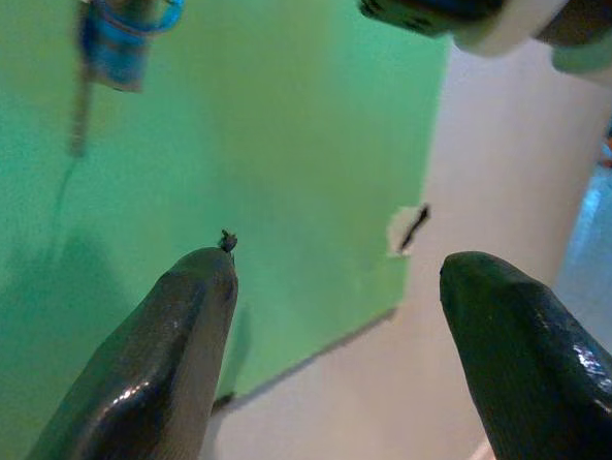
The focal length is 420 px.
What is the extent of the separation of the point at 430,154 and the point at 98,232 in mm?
272

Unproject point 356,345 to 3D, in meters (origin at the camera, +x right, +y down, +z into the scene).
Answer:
(0.045, 0.104, 0.378)

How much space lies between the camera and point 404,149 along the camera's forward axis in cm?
31.7

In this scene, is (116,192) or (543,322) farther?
(116,192)

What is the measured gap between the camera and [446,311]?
0.329 feet

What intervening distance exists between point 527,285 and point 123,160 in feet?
0.506

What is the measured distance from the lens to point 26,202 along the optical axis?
0.503ft

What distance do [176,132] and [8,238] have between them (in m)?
0.076

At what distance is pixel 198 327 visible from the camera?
70 mm

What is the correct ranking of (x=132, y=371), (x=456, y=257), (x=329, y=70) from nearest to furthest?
(x=132, y=371), (x=456, y=257), (x=329, y=70)

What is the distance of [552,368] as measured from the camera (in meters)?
0.061

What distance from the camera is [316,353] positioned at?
0.334 metres

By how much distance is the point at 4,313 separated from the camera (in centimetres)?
16.1

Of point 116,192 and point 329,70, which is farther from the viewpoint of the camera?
point 329,70

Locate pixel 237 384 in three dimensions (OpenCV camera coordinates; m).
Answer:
(-0.044, 0.100, 0.275)

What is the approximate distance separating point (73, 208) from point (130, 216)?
0.023 metres

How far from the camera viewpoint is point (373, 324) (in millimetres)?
387

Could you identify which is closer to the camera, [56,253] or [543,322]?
[543,322]

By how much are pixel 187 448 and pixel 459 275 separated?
0.208 feet

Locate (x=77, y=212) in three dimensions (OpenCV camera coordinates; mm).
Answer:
(-91, -7, 167)

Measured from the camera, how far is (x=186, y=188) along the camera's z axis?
0.649ft

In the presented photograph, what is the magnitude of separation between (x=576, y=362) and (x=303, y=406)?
12.60 inches

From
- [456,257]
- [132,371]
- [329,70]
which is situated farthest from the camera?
[329,70]
